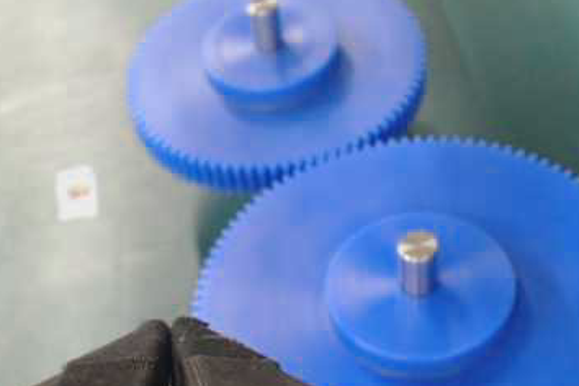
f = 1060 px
Q1. Do you know how wide the small white tag near (76, 182) is in centimetres? Digits only.
A1. 1.8

Q2. I'd like to know which is nearer the camera: the small gear near (269, 76) or the small white tag near (76, 182).
A2. small gear

